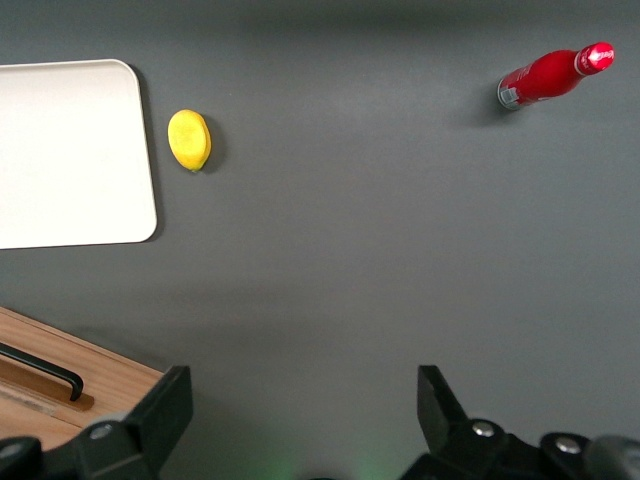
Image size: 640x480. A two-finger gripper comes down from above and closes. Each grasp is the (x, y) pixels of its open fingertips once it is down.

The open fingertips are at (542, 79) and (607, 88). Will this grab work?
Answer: No

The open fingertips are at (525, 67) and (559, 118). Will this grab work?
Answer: No

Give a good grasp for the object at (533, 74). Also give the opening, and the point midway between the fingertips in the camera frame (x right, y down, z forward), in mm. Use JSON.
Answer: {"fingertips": [[568, 43], [581, 89]], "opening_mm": 49, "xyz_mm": [266, -184, 405]}

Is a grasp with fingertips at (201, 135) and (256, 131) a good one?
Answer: No

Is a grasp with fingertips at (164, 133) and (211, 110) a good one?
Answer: Yes

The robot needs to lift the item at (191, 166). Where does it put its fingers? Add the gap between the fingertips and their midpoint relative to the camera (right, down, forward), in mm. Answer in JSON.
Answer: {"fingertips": [[166, 136], [220, 133]], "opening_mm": 82, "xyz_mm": [-196, -157, 574]}

